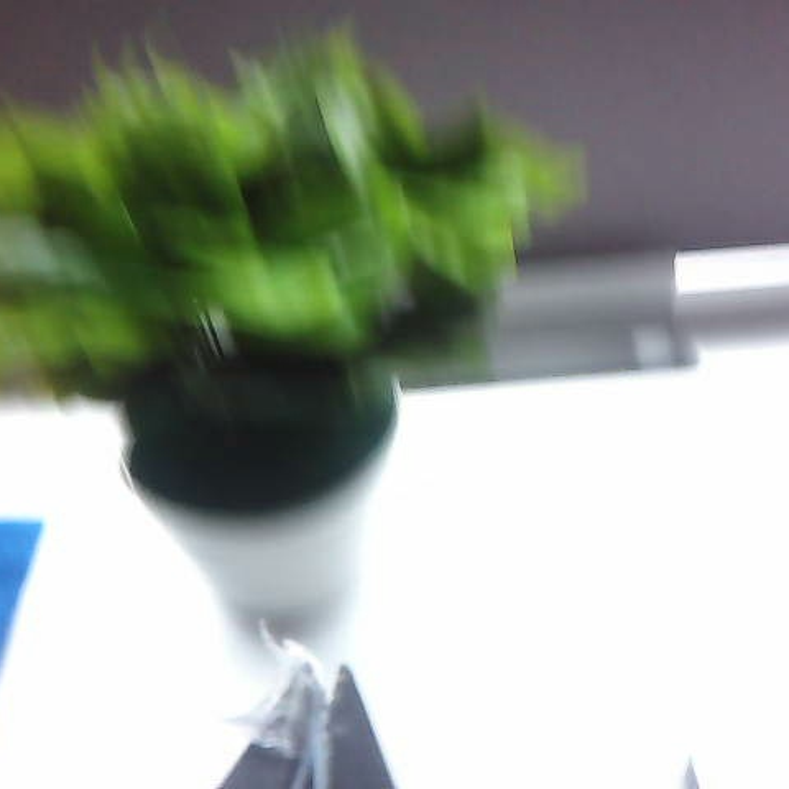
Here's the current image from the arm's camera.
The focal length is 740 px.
[request] Tell me the sideways offset of the plant relative to the end effector.
A. right: 35 millimeters B. left: 35 millimeters
[reply] B. left: 35 millimeters
[request] Tell me whether the jaws would still fall short of the plant once pushed 410 millimeters along their axis.
A. No B. Yes
[reply] A. No
